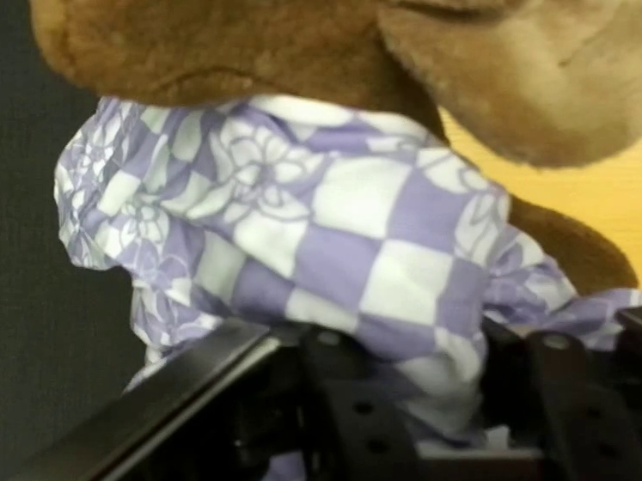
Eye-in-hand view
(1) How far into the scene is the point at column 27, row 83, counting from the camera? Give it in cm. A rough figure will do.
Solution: approximately 138cm
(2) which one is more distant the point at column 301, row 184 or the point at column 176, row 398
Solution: the point at column 301, row 184
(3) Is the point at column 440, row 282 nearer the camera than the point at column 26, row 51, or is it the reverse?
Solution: the point at column 440, row 282
